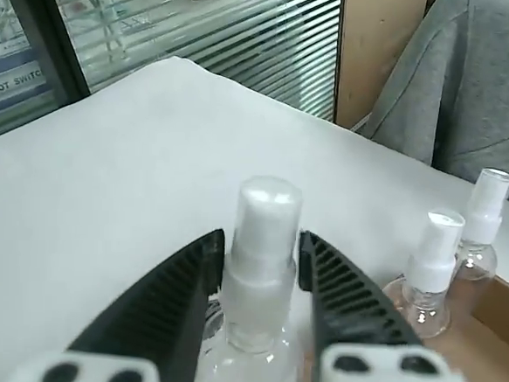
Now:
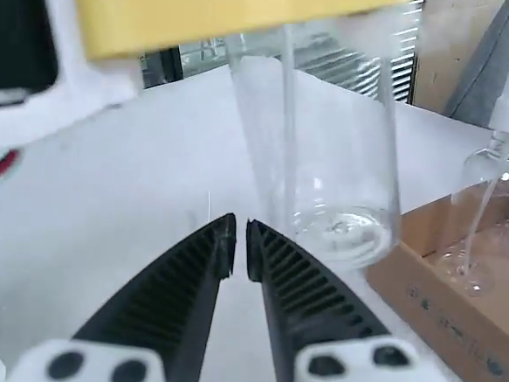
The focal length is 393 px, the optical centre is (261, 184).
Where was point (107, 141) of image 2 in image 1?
[17, 162]
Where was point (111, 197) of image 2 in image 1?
[29, 257]
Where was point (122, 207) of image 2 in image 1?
[43, 271]
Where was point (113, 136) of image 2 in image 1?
[23, 154]
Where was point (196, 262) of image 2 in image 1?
on the gripper
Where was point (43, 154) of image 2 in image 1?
out of view
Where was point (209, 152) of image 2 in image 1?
[135, 172]
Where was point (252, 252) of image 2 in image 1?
on the gripper
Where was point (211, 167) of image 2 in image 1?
[140, 196]
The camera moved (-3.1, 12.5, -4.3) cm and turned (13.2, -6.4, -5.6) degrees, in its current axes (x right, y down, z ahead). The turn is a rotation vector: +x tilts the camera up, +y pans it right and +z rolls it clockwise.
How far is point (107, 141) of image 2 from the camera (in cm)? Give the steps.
Match in image 1: (17, 162)
Lens distortion: small
Without the rotation = (17, 162) rotated by (-13.2, 6.4, 5.6) degrees = (72, 231)
Parallax in y = 231 - 141 = 90 px
Pixels from centre = 231 - 184 = 47 px
Depth = (focal length · move down - pixels from centre · move ahead) / parallax = (393 · 12.5 - 47 · (-4.3)) / 90 = (4912.5 - (-202.1)) / 90 = 5114.6 / 90 = 56.8 cm
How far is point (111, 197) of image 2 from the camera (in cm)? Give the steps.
Match in image 1: (29, 257)
Lens distortion: small
Without the rotation = (29, 257) rotated by (-13.2, 6.4, 5.6) degrees = (62, 327)
Parallax in y = 327 - 197 = 130 px
Pixels from centre = 327 - 184 = 143 px
Depth = (focal length · move down - pixels from centre · move ahead) / parallax = (393 · 12.5 - 143 · (-4.3)) / 130 = (4912.5 - (-614.9)) / 130 = 5527.4 / 130 = 42.5 cm
